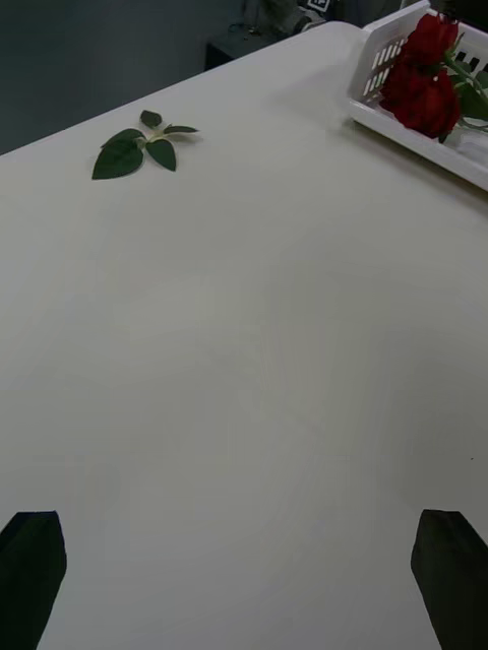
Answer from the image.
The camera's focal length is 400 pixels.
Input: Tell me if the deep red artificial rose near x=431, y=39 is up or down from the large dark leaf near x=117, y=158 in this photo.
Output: up
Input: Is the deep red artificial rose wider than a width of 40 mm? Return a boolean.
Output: true
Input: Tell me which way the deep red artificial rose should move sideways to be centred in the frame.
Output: left
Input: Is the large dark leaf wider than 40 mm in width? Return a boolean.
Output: true
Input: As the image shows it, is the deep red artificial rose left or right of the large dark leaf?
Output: right
